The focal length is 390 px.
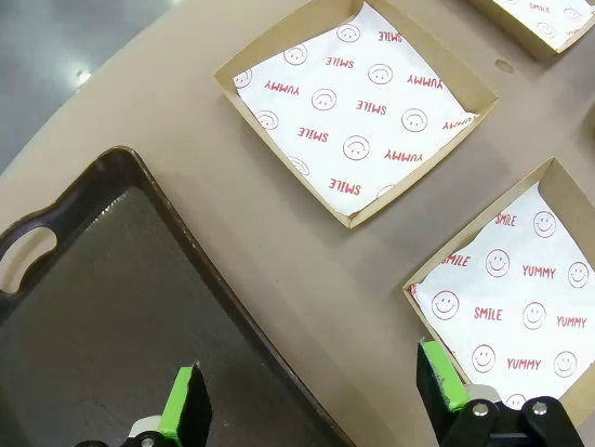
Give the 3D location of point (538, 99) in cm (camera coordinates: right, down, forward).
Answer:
(17.9, -9.4, 24.3)

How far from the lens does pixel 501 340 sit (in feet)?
0.71

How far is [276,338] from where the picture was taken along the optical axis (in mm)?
239

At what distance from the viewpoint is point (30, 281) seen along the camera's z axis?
27.5cm

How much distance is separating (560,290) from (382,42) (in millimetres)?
216

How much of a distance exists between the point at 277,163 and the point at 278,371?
13.5 cm

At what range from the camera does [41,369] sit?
0.851ft

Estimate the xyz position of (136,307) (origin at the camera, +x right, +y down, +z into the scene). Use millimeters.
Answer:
(-113, 59, 255)

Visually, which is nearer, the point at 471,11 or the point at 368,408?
the point at 368,408

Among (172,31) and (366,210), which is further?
(172,31)

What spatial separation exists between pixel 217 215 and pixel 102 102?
0.16 metres

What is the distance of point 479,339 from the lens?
22.0 centimetres

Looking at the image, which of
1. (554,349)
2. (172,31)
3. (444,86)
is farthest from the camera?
(172,31)

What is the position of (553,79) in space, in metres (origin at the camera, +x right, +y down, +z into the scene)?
(0.198, -0.114, 0.244)

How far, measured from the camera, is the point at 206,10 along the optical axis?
0.982 ft

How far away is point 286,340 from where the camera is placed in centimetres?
23.8

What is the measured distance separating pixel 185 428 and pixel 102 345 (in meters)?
0.20

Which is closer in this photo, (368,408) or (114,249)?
(368,408)

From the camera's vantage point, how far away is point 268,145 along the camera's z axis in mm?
246

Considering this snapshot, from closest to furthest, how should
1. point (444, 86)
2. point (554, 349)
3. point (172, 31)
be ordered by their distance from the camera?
1. point (554, 349)
2. point (444, 86)
3. point (172, 31)

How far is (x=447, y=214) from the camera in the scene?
9.38 inches

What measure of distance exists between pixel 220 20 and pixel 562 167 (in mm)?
281

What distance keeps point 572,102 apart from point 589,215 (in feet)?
0.33
